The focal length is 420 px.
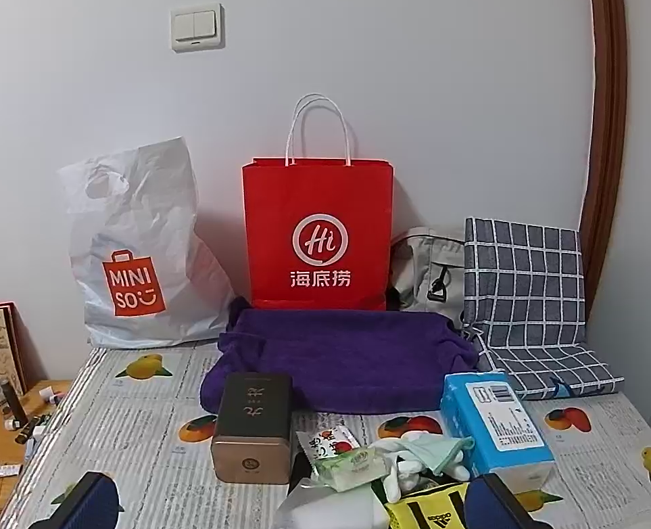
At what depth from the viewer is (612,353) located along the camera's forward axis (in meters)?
0.731

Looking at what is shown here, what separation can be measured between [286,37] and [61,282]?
64.3 centimetres

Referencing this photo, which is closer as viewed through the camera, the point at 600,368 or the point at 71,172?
the point at 71,172

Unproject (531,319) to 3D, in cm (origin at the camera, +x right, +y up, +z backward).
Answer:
(35.8, -7.9, -65.6)

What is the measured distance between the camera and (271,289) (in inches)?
26.60

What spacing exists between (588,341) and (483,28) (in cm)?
70.4

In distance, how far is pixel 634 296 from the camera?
2.233 feet

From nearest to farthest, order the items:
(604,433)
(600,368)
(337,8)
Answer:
(604,433)
(600,368)
(337,8)

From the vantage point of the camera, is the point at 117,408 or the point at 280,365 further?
the point at 280,365

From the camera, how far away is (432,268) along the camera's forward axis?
0.697m

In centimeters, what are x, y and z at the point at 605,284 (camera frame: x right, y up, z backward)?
(62.1, -0.7, -77.6)

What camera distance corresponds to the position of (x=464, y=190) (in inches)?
30.38

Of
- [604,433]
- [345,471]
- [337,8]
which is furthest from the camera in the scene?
[337,8]

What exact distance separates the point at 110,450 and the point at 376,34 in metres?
0.761

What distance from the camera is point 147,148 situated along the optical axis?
488 millimetres

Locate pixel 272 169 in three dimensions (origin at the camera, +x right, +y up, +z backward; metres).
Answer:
(-0.075, 0.143, -0.608)

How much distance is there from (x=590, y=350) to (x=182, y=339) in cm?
70.9

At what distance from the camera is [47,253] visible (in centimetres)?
71.3

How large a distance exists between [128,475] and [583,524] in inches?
20.55

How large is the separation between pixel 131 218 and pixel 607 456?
2.373ft

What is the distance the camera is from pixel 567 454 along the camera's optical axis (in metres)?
0.434

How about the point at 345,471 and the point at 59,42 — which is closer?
the point at 345,471

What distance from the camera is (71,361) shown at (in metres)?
0.801
